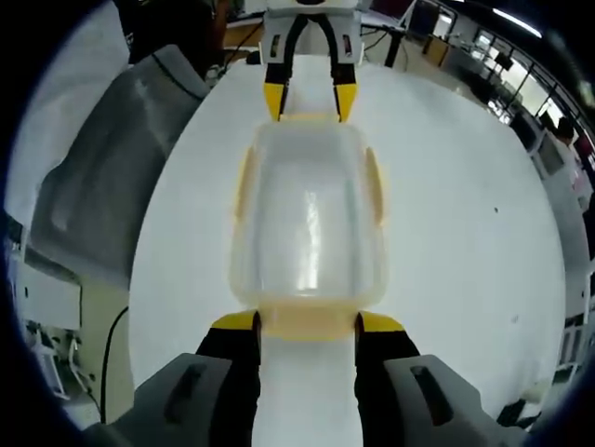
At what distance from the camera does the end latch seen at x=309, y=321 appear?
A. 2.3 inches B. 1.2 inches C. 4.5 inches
C. 4.5 inches
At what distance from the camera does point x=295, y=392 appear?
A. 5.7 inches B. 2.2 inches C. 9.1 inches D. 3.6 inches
A. 5.7 inches
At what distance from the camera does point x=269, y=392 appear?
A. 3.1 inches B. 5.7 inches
B. 5.7 inches
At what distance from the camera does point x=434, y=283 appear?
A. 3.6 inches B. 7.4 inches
B. 7.4 inches
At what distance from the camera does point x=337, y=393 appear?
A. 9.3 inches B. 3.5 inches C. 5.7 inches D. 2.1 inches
C. 5.7 inches
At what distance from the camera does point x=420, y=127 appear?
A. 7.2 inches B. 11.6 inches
B. 11.6 inches
